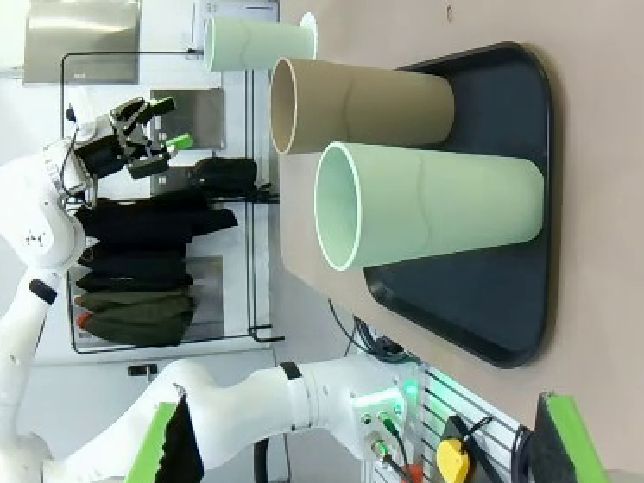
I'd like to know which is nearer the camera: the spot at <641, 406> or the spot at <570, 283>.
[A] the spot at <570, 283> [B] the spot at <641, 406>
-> B
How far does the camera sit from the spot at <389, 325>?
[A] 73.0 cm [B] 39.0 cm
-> A
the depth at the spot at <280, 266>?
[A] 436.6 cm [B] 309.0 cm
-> A
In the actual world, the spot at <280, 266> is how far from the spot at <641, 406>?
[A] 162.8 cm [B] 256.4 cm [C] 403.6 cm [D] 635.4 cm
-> C
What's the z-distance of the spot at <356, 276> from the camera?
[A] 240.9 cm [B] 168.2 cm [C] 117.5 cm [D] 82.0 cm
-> D
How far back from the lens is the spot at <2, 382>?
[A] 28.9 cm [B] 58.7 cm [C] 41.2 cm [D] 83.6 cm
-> D
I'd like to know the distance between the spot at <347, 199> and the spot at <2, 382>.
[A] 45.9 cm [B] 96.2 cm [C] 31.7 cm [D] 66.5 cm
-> D
